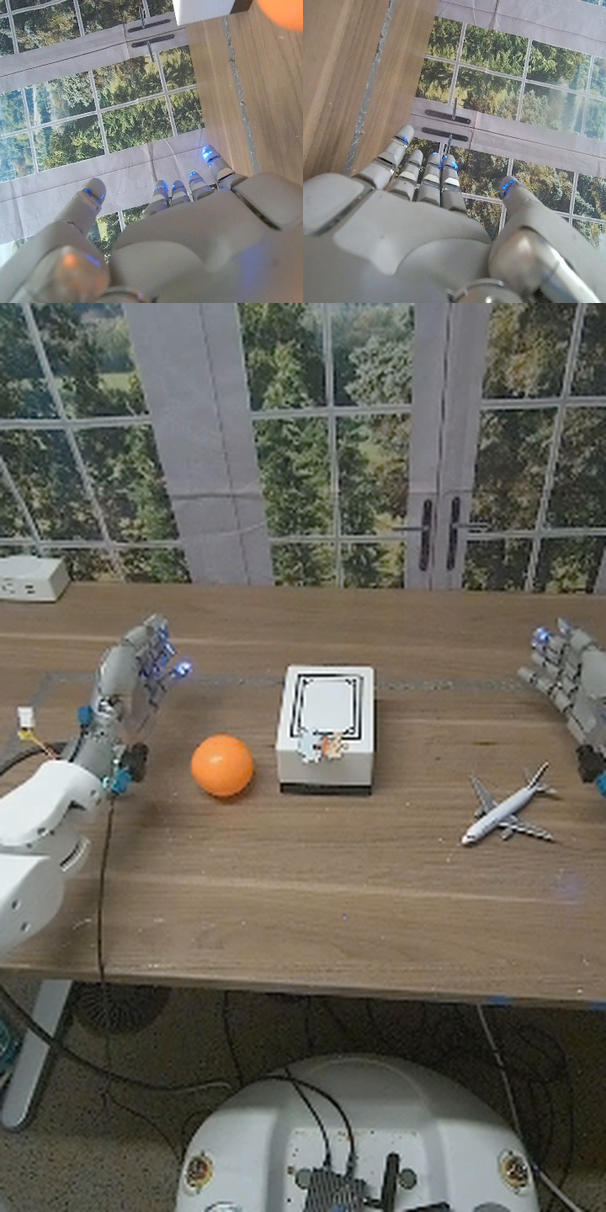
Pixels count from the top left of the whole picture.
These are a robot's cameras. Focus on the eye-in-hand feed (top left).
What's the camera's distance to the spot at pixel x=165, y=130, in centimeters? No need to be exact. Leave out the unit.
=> 53
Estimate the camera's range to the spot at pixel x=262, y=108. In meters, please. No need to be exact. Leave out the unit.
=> 0.21
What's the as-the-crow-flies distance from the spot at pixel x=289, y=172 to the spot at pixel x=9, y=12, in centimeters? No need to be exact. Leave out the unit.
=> 81
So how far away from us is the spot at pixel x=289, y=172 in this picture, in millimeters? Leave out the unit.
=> 179
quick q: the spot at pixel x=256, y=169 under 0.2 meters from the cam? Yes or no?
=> no
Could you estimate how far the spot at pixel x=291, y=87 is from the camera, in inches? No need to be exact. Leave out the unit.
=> 6
